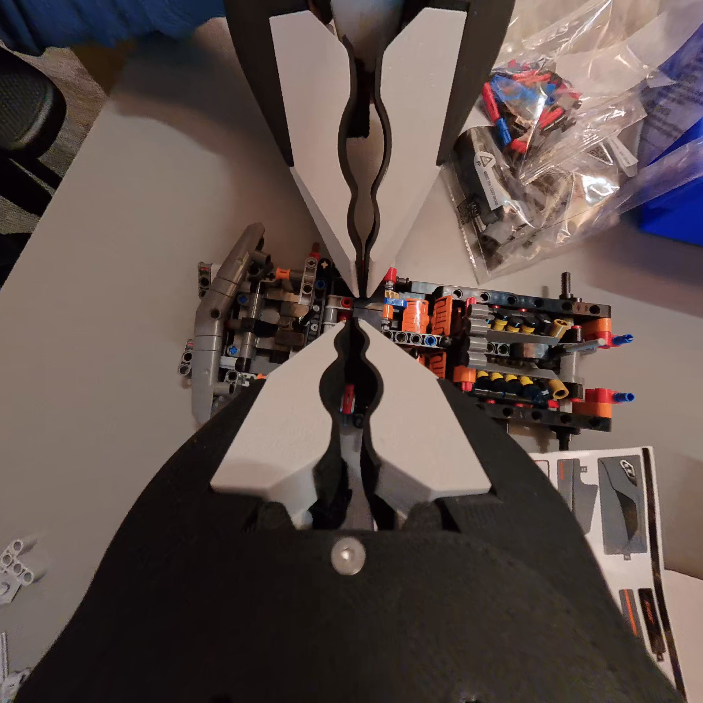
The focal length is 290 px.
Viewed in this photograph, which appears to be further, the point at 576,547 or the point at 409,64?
the point at 409,64

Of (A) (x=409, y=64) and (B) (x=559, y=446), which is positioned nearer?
(A) (x=409, y=64)

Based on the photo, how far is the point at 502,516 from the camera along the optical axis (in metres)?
0.059

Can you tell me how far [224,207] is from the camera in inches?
8.26

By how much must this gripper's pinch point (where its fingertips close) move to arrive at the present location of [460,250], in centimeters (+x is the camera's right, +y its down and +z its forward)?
(7.5, -5.6, 5.4)

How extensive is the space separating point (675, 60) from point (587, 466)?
0.855 ft

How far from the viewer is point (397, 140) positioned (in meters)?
0.110

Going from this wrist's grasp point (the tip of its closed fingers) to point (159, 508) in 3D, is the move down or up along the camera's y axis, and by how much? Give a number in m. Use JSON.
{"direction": "down", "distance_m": 0.047}

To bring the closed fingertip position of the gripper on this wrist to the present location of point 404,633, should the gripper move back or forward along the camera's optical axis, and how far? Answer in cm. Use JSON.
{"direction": "back", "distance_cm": 11.1}

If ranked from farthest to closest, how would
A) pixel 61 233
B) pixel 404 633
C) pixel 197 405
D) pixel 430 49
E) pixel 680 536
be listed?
pixel 61 233
pixel 680 536
pixel 197 405
pixel 430 49
pixel 404 633

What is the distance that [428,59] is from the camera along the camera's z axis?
98 mm

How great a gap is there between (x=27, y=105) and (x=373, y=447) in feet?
1.129

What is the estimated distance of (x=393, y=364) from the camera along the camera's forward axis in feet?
0.333

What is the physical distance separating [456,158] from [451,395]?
19.4 centimetres

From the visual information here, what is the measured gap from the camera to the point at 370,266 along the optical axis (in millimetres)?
140

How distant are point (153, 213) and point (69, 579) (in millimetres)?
233

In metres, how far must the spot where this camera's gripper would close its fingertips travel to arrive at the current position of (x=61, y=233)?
0.219

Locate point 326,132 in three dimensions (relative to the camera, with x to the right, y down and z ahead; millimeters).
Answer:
(-9, -82, 110)

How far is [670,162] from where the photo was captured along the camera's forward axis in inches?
6.75

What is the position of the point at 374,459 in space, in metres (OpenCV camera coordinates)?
(0.006, 0.026, 0.071)

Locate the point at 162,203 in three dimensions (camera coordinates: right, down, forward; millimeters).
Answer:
(-135, -105, 209)

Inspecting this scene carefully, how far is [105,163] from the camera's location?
8.42 inches

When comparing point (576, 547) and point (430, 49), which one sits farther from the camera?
point (430, 49)

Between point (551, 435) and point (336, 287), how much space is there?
0.532ft

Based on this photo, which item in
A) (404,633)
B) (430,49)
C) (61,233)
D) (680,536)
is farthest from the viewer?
(61,233)

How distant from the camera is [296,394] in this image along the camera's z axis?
0.089 meters

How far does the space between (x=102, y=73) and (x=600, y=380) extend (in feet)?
2.371
